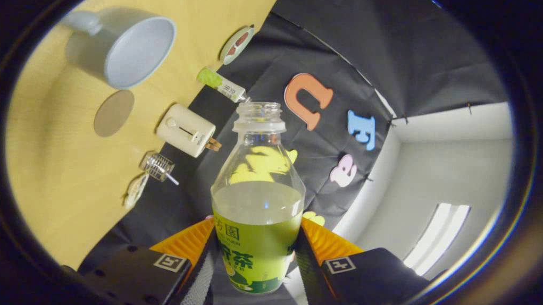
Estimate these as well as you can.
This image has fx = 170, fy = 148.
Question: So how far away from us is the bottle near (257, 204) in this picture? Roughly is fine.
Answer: ~89 mm

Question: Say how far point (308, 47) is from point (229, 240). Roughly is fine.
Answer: ~1111 mm

